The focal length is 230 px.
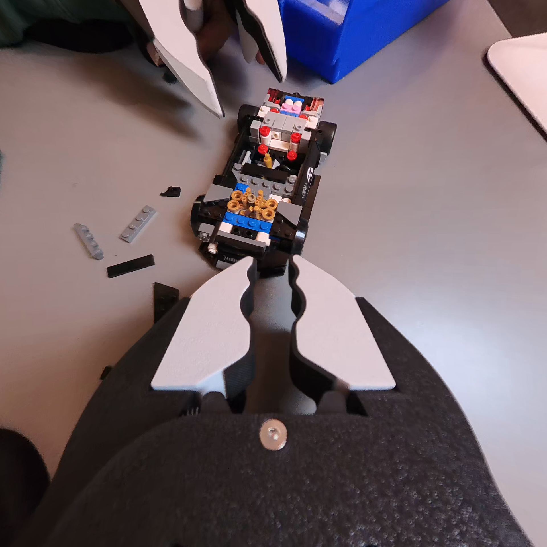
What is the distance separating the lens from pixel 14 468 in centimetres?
12.0

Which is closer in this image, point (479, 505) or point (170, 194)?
point (479, 505)

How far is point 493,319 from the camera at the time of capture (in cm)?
15.7

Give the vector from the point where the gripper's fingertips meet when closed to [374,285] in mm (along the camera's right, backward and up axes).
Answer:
(73, -20, -17)

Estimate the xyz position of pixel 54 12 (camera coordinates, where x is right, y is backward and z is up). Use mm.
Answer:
(-202, -213, 242)

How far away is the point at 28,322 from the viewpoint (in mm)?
155

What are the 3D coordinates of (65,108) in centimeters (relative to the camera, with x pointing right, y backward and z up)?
(-19.6, -21.6, 15.5)

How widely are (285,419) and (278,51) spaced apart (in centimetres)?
21.9

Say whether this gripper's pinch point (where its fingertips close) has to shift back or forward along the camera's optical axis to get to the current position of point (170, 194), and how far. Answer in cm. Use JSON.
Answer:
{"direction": "forward", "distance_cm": 4.0}

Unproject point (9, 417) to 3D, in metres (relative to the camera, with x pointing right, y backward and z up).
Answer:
(-0.157, -0.137, -0.086)

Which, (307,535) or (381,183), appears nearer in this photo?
(307,535)

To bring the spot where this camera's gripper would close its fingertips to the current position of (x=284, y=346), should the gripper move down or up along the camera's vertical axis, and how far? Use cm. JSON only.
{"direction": "down", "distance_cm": 5.6}

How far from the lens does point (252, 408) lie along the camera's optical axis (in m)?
0.139

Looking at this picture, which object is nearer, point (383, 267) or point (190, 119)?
point (383, 267)

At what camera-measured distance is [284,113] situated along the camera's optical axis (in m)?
0.184

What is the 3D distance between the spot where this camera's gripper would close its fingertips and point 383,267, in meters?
0.085

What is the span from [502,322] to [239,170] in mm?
210

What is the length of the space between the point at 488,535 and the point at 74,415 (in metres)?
0.189

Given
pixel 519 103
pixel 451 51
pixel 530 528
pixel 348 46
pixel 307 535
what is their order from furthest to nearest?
pixel 451 51 > pixel 519 103 > pixel 348 46 > pixel 530 528 > pixel 307 535

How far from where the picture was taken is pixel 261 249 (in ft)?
0.484

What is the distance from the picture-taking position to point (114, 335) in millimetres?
152

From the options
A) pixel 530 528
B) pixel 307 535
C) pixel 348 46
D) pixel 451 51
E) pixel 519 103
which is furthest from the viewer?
pixel 451 51

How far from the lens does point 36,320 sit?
0.508 feet

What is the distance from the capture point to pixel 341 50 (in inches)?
7.73

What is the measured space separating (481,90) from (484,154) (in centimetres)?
8.2

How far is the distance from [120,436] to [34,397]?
14.6 centimetres

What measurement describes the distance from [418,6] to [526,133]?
170 millimetres
